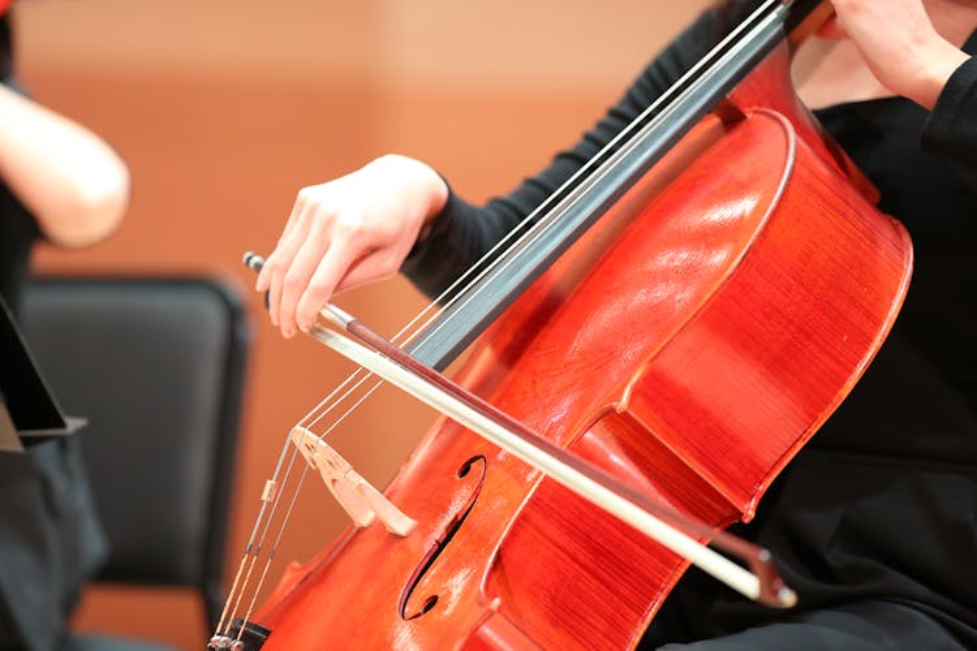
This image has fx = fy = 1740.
What's the spatial distance between the cello f-hole seen at 440,543 and the black chair seen at 150,415? (Unit: m) Return JSON. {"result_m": 0.96}
Estimate how far from the lens the black chair is. (Unit: m) Return JSON. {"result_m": 2.20}
The cello f-hole — how long is it? (Unit: m) Return JSON. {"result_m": 0.14}
Let me know the depth of the cello f-hole. (Unit: m) Return JSON. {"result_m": 1.33}
